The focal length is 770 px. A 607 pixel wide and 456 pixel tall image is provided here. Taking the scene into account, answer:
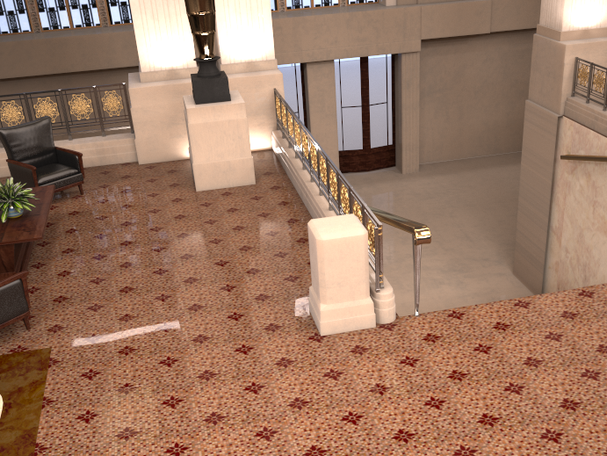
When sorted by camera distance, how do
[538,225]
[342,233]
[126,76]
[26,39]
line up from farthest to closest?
1. [126,76]
2. [26,39]
3. [538,225]
4. [342,233]

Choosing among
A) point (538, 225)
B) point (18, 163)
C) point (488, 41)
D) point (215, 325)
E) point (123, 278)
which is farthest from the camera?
point (488, 41)

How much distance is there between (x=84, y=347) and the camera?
6016 mm

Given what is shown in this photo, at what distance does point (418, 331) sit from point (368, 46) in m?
12.2

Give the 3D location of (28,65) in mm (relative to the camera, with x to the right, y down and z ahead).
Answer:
(-5430, -3169, 16063)

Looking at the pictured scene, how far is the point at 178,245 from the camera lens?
7.76 meters

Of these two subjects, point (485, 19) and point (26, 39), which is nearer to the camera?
point (26, 39)

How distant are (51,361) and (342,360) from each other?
2207mm

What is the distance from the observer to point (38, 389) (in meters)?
5.50

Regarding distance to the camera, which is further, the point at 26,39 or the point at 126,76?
the point at 126,76

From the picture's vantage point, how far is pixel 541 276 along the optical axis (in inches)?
480

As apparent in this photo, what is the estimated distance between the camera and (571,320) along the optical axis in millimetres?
5889

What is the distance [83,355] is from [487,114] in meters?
14.9

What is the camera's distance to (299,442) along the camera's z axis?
473cm

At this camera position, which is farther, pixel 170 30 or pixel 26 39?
pixel 26 39

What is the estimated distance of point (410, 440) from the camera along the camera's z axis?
15.3 ft

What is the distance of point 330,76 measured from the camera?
17.4 meters

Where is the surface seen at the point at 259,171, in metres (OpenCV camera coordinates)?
(-0.54, -0.68, 9.73)

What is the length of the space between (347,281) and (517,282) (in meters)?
7.89

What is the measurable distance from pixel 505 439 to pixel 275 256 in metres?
3.31

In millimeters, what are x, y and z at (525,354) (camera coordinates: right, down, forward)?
(1609, 910, 5482)

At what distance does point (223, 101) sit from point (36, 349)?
3.99 metres

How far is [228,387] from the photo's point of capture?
17.6 feet
